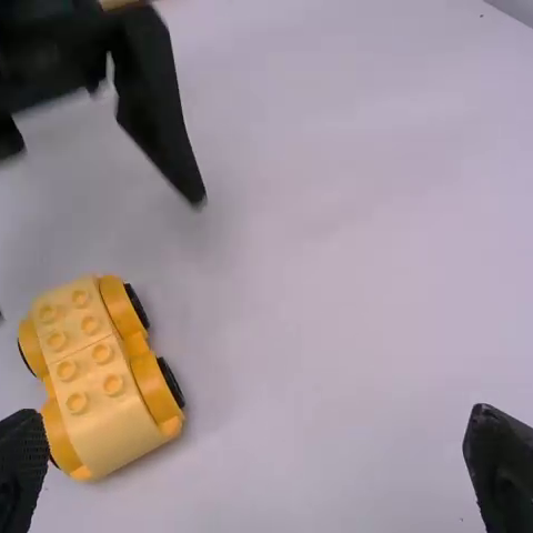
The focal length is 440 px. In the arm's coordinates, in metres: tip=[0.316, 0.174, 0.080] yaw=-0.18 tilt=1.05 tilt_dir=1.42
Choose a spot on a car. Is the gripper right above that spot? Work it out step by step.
Car: at (100, 372)
Spot straight below the gripper: (268, 499)
Offset right in the picture ~ -0.071 m
Offset up in the picture ~ 0.045 m
Picture right, in the arm's axes = (cos(yaw), sin(yaw)) = (cos(-0.18), sin(-0.18)) = (0.984, -0.179)
Picture up, in the arm's axes = (-sin(yaw), cos(yaw)) = (0.179, 0.984)
Move = offset right * picture right + offset up * picture up = -0.071 * (0.984, -0.179) + 0.045 * (0.179, 0.984) = (-0.062, 0.057) m
Goal = tip + move = (0.316, 0.174) + (-0.062, 0.057) = (0.254, 0.231) m
Distance to move = sqrt((-0.062)**2 + 0.057**2) = 0.084 m
Lined up (within 0.02 m)? 0.084 >= 0.02, so no
